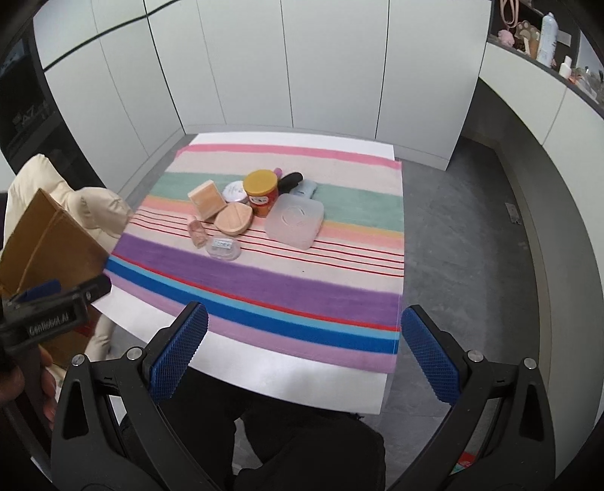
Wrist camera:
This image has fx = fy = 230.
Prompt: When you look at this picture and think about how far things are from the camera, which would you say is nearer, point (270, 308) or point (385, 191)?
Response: point (270, 308)

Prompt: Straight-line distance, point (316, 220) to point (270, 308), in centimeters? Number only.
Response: 15

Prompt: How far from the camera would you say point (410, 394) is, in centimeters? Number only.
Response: 60

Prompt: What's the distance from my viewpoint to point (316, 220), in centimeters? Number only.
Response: 36

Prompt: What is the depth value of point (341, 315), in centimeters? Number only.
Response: 30

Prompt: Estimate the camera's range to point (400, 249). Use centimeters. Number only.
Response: 35

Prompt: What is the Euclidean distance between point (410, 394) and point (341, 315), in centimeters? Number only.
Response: 61

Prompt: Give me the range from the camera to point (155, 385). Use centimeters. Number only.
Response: 5

